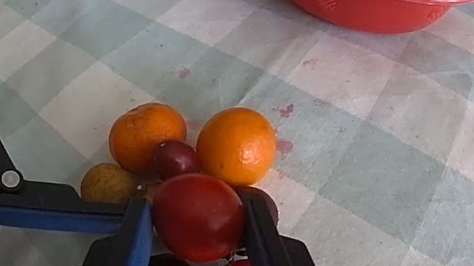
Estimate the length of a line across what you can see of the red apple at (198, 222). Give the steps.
Physical size ≈ 2.9 cm
Opposite edges: (198, 173), (198, 262)
Size in the image = 262 - 173 = 89 px
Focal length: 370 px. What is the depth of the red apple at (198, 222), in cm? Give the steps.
Distance from the camera = focal length · physical size / size in the image = 370 · 2.9 / 89 = 12.1 cm
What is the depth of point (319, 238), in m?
0.154
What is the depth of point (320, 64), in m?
0.219
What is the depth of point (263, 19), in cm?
25.3
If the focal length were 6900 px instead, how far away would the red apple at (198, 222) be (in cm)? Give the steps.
Distance from the camera = focal length · physical size / size in the image = 6900 · 2.9 / 89 = 224.8 cm
